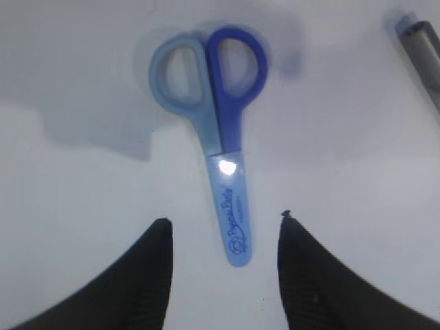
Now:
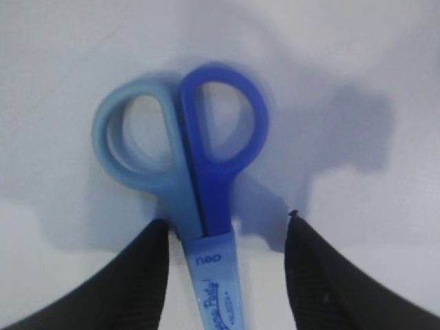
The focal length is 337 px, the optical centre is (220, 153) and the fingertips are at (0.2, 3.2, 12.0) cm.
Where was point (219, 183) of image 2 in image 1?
[233, 114]
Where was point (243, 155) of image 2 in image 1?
[249, 94]
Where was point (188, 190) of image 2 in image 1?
[212, 115]
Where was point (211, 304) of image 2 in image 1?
[226, 206]
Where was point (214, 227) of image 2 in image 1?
[229, 145]
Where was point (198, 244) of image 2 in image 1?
[218, 158]
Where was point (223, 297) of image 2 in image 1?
[235, 200]
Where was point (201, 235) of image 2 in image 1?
[219, 150]
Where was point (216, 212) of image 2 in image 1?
[231, 134]
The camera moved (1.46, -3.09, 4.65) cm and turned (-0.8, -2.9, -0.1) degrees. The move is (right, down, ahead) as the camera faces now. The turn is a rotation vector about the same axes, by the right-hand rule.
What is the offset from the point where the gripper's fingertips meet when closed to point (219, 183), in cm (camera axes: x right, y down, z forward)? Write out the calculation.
Same point in image 1: (233, 114)
Lens distortion: small
Without the rotation = (233, 114) rotated by (0.8, 2.9, 0.1) degrees = (250, 109)
Shift in y = 109 - 183 = -74 px
Pixels from centre = 109 - 153 = -44 px
Depth = (focal length · move down - pixels from centre · move ahead) / shift = (337 · (-3.09) - (-44) · 4.65) / (-74) = (-1041.33 - (-204.6)) / (-74) = -836.73 / (-74) = 11.3 cm
Right of the camera = (x - centre x) · depth / focal length = (219 - 220) · 11.3 / 337 = 0.0 cm
Down from the camera = (y - centre y) · depth / focal length = (183 - 153) · 11.3 / 337 = 1.0 cm
From the fingertips = (right, down, depth) - fingertips = (0.0, 1.0, 11.3) - (0.2, 3.2, 12.0) = (-0.2, -2.2, -0.7) cm
Between the fingers? no
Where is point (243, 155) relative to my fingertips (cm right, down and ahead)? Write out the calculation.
Same point in image 1: (249, 94)
Lens distortion: small
Without the rotation = (249, 94) rotated by (0.8, 2.9, 0.1) degrees = (266, 89)
Shift in y = 89 - 155 = -66 px
Pixels from centre = 89 - 153 = -64 px
Depth = (focal length · move down - pixels from centre · move ahead) / shift = (337 · (-3.09) - (-64) · 4.65) / (-66) = (-1041.33 - (-297.6)) / (-66) = -743.73 / (-66) = 11.3 cm
Right of the camera = (x - centre x) · depth / focal length = (243 - 220) · 11.3 / 337 = 0.8 cm
Down from the camera = (y - centre y) · depth / focal length = (155 - 153) · 11.3 / 337 = 0.1 cm
From the fingertips = (right, down, depth) - fingertips = (0.8, 0.1, 11.3) - (0.2, 3.2, 12.0) = (0.6, -3.1, -0.7) cm
Between the fingers? no
